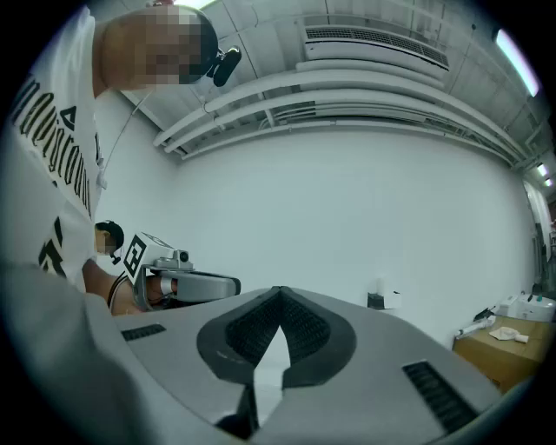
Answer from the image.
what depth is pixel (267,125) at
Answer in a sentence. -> The depth is 119.9 cm.
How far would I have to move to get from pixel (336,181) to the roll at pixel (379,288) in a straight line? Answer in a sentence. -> They're about 80.4 cm apart.
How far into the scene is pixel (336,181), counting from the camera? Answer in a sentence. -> The depth is 93.3 cm.
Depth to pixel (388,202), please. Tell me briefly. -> 78.7 cm or so.
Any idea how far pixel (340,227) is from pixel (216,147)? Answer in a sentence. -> It comes to 170.1 cm.
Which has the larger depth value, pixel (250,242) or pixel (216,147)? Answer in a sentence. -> Pixel (216,147) is more distant.
